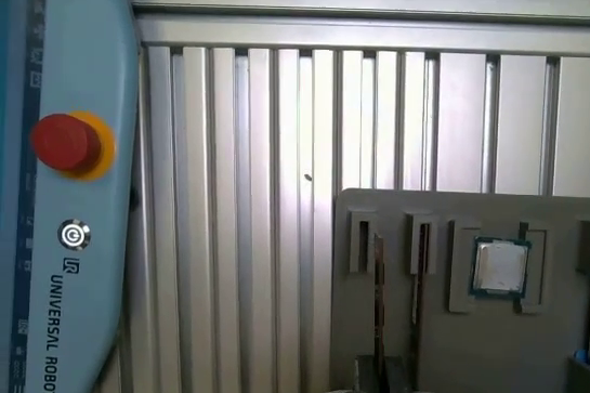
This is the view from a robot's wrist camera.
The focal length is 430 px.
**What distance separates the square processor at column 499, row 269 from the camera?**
That's 26.5 cm.

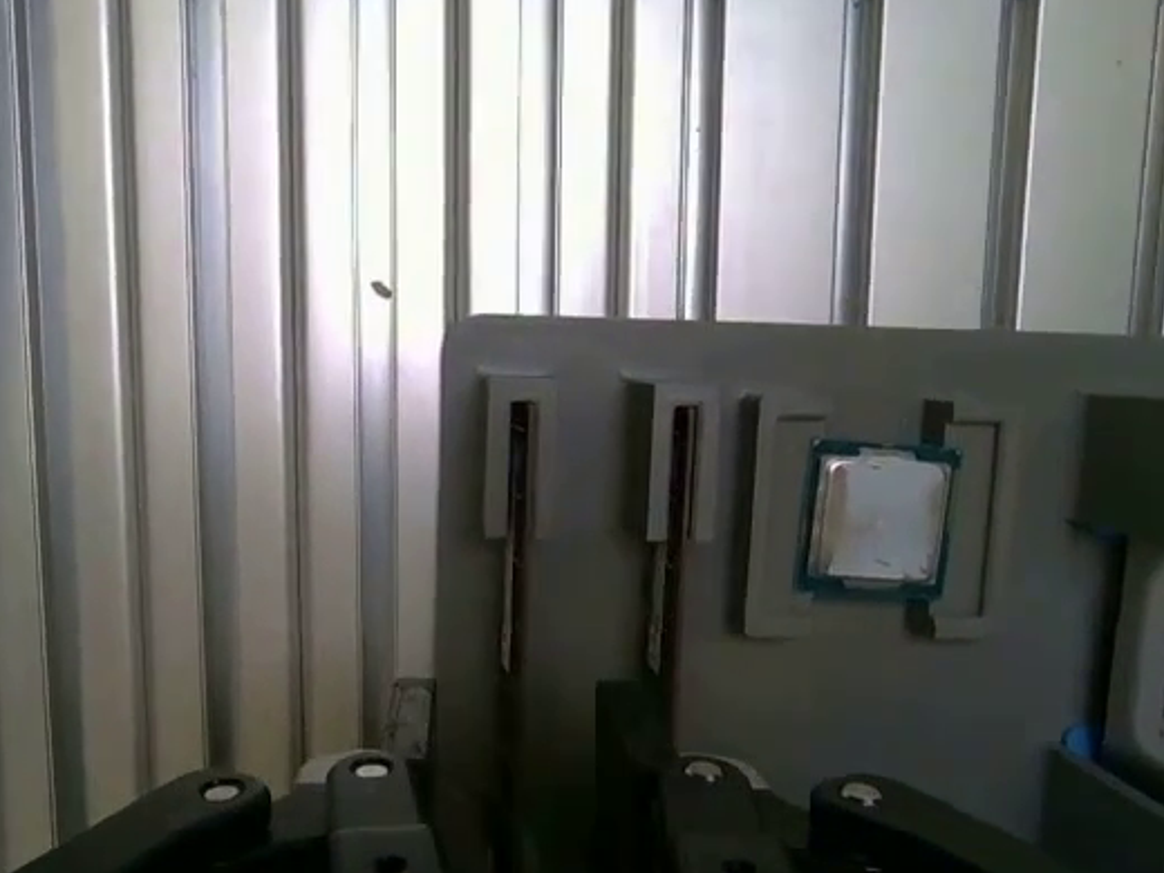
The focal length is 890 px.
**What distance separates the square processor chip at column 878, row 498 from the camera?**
That's 20.7 cm.

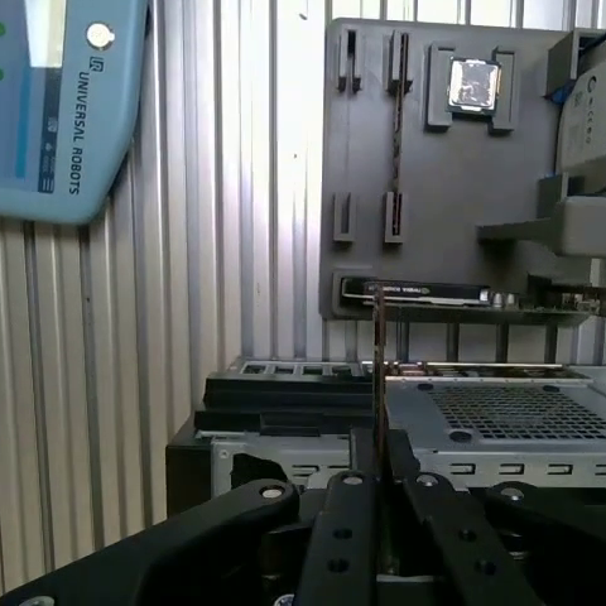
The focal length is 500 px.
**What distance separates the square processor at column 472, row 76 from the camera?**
That's 34.5 cm.

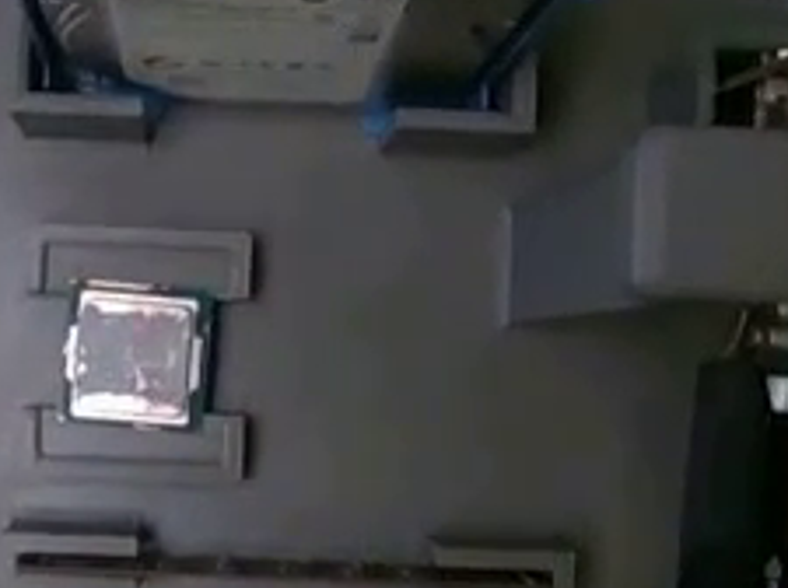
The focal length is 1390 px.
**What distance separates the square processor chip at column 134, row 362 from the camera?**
That's 35.4 cm.

